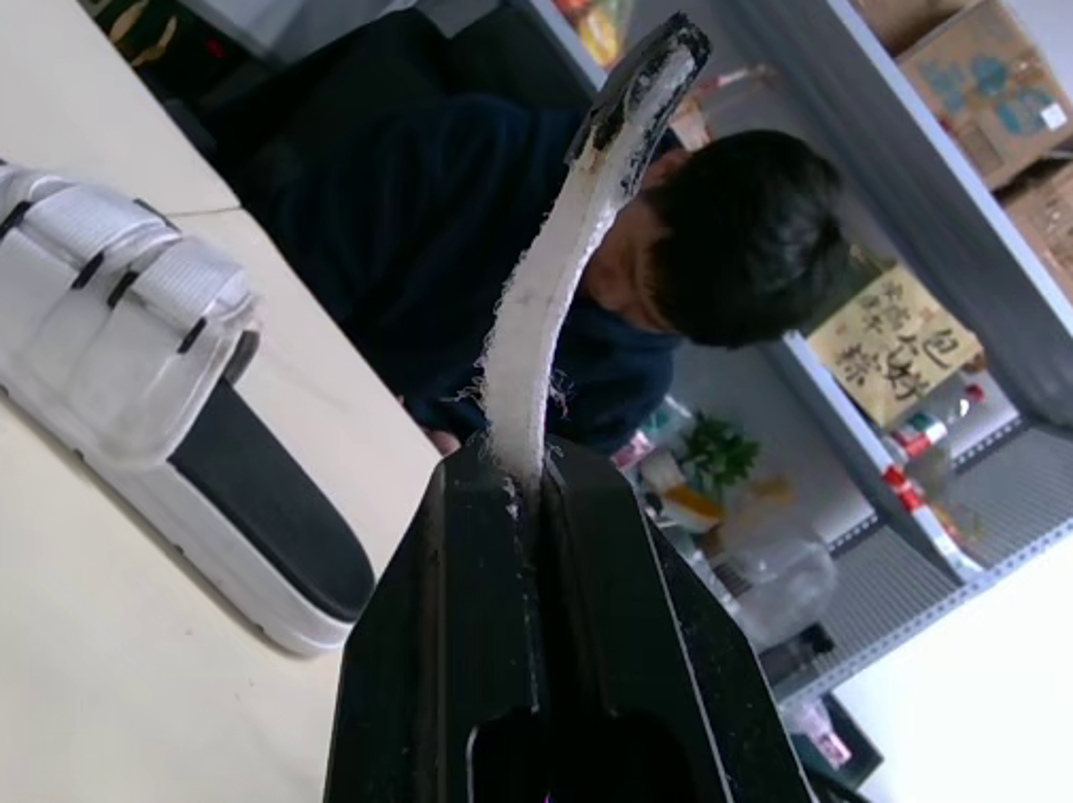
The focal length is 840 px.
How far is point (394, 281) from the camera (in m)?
0.92
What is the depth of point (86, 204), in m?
0.29
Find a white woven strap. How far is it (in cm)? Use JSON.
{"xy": [109, 317], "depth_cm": 28.7}
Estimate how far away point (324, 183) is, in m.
0.91
